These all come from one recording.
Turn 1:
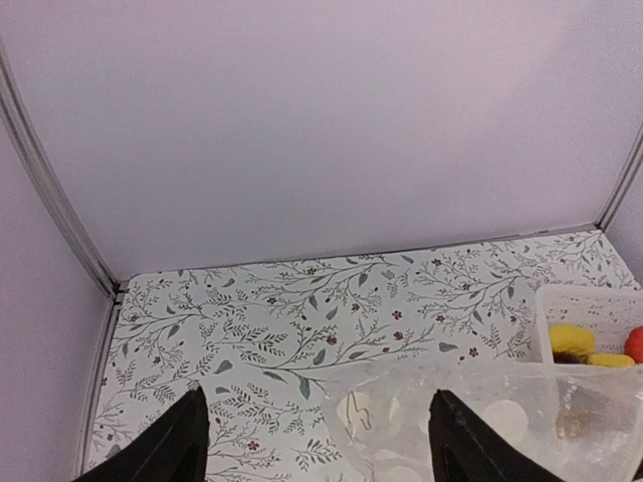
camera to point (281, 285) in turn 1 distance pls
598 millimeters

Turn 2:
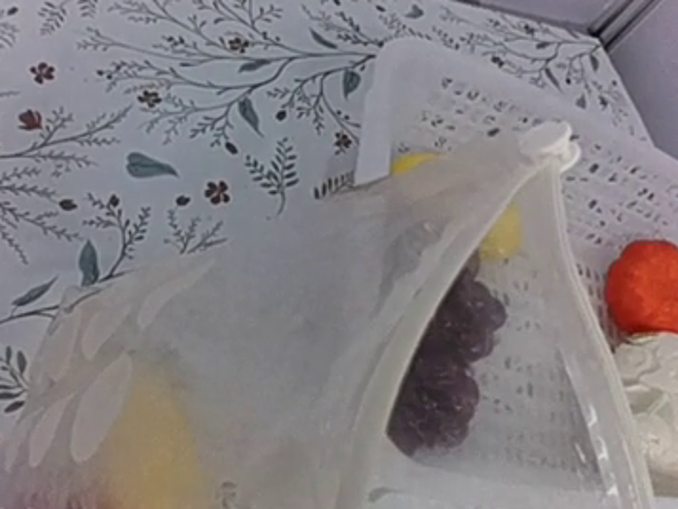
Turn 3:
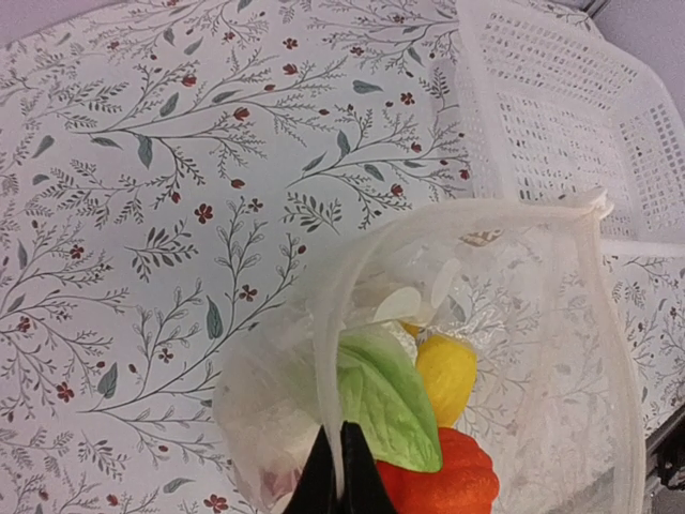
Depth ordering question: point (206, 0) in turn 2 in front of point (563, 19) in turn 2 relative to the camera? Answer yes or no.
Yes

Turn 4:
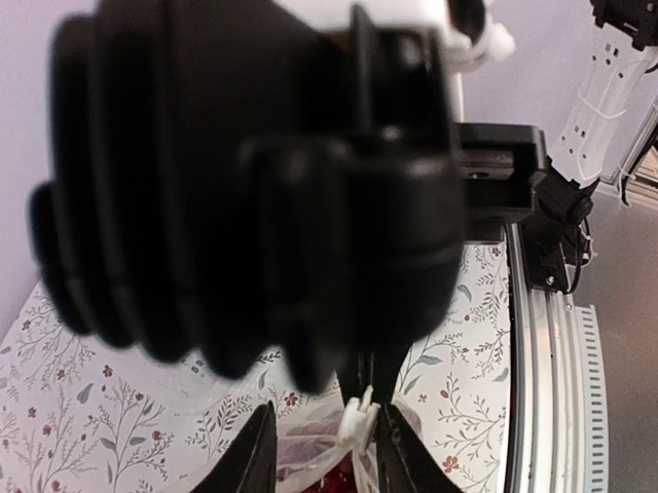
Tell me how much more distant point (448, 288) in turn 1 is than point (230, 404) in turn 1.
134 millimeters

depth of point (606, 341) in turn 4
362 millimeters

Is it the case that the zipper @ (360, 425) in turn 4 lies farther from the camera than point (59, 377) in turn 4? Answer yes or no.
No

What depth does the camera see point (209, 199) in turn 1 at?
531 millimeters

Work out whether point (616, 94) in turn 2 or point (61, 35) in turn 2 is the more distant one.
Point (616, 94) in turn 2

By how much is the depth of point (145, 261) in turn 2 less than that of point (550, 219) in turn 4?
63 millimeters

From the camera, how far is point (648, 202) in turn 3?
369 millimeters

